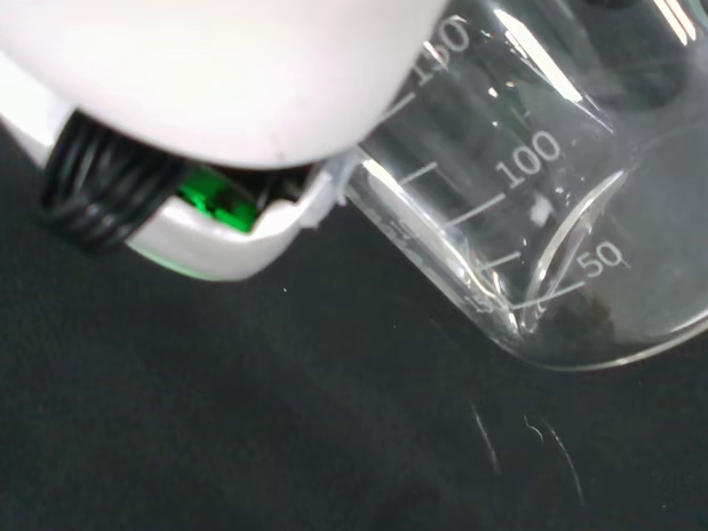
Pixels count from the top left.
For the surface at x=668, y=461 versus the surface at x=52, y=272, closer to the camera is the surface at x=52, y=272.
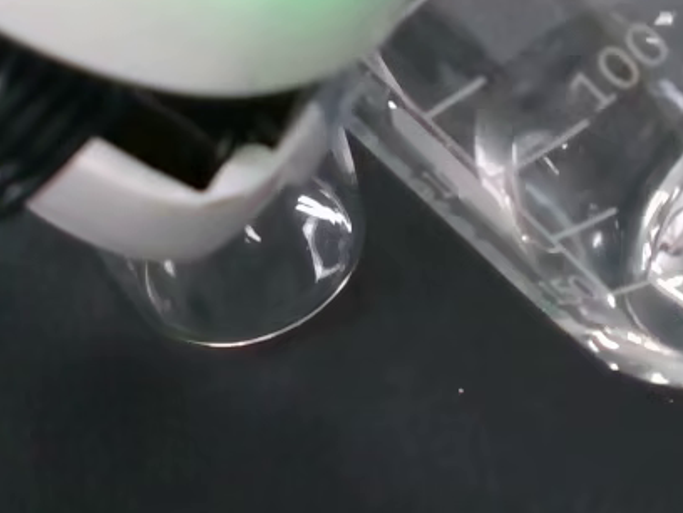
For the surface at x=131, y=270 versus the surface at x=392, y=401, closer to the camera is the surface at x=392, y=401.
